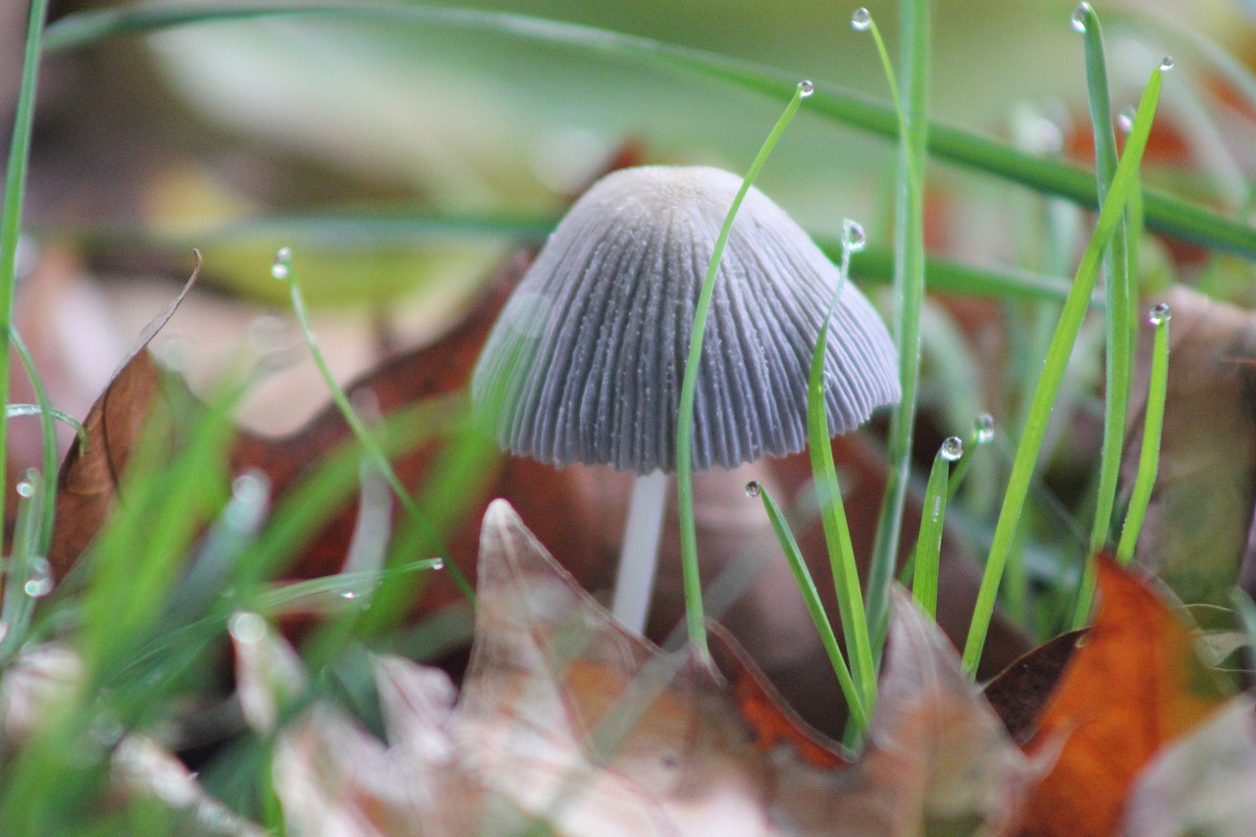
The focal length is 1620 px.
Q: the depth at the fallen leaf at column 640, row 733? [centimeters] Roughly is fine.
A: 8 cm
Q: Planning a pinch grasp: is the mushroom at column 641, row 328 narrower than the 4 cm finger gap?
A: Yes
